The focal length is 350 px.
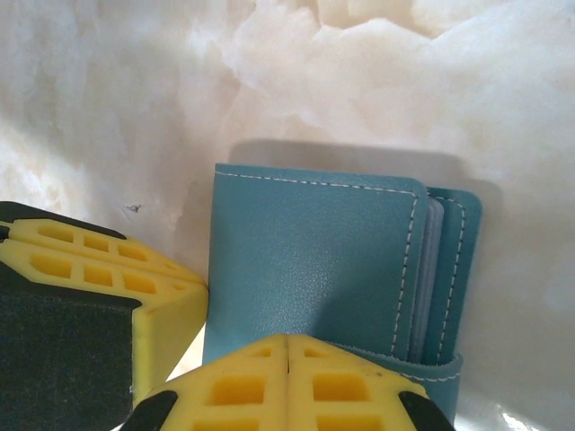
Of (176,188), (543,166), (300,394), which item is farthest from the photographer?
(176,188)

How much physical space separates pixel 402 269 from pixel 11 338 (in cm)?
9.0

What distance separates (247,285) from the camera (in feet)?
0.370

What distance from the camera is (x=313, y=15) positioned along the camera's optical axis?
109 mm

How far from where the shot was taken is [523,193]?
3.36 inches

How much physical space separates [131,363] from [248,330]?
0.116 feet

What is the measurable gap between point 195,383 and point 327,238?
0.162 feet

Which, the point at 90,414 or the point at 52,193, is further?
the point at 52,193

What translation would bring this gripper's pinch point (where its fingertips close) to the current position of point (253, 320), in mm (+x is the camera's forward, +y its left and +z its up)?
(19, 11, 3)

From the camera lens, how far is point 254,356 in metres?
0.078

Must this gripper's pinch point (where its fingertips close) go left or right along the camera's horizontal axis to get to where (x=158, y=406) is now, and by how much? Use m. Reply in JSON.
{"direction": "left", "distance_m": 0.023}

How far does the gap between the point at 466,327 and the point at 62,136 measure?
0.669 feet

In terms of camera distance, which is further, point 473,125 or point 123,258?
point 123,258

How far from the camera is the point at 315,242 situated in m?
0.099

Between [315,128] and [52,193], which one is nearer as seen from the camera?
[315,128]

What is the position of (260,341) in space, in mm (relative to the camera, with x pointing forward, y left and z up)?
(85, 7, -29)

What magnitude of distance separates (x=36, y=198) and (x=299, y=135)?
17.5 centimetres

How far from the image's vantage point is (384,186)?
0.291ft

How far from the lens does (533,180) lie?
0.084m

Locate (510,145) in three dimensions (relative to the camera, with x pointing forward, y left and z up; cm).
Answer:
(8.6, -5.5, 1.8)

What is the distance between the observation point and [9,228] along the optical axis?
0.323ft

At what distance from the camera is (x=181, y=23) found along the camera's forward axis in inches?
5.39

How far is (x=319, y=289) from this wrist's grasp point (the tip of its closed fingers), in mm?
19

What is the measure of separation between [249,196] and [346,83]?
45 millimetres

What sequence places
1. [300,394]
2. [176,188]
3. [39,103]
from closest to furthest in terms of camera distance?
[300,394] → [176,188] → [39,103]

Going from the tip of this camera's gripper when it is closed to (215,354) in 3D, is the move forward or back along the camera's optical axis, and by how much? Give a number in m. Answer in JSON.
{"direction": "forward", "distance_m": 0.029}

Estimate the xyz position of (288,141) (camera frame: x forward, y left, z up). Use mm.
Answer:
(117, 0, 26)
